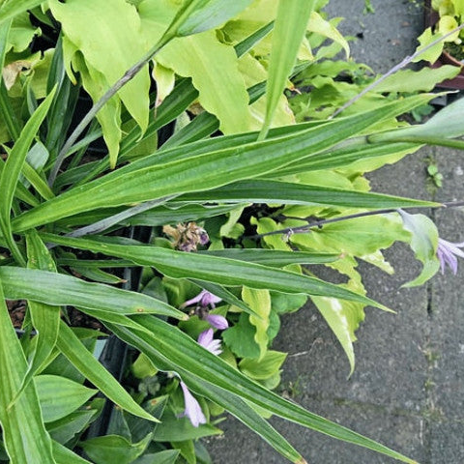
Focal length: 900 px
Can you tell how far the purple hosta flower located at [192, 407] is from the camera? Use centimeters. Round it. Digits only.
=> 78
